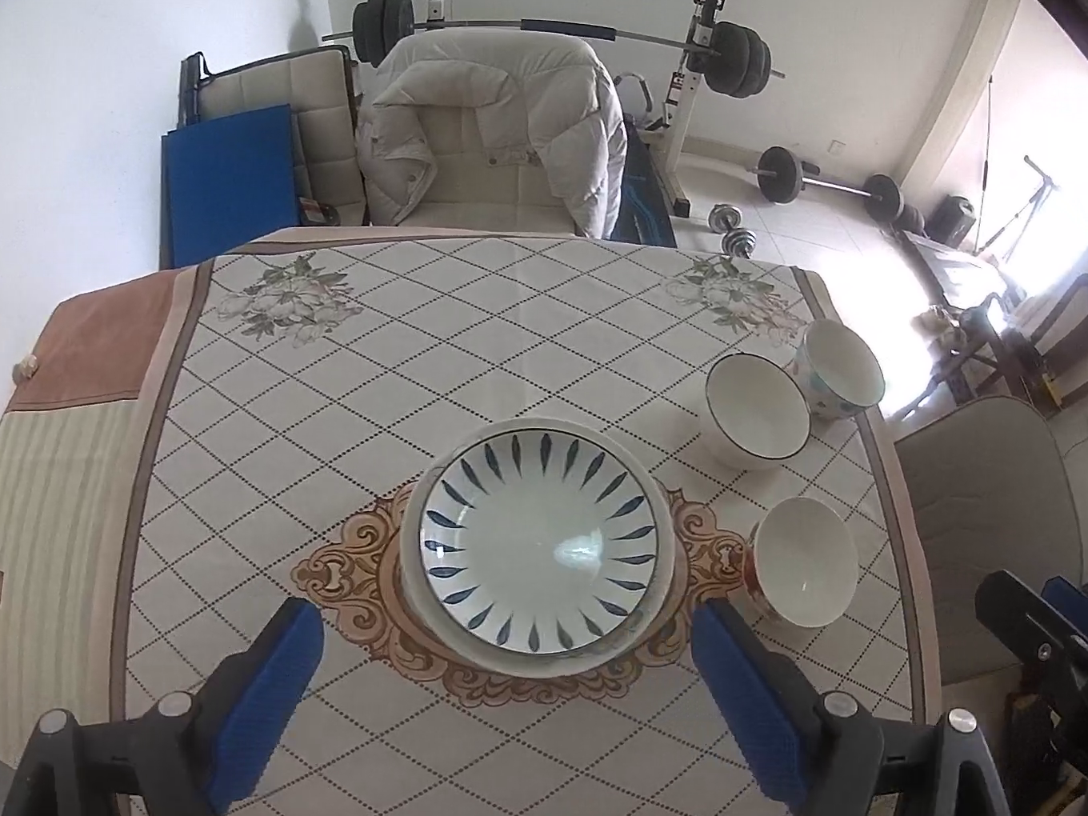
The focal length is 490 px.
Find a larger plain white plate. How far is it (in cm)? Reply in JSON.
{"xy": [413, 560], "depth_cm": 34.4}
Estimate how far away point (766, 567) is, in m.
0.38
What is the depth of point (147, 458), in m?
0.42
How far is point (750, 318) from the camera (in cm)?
52.2
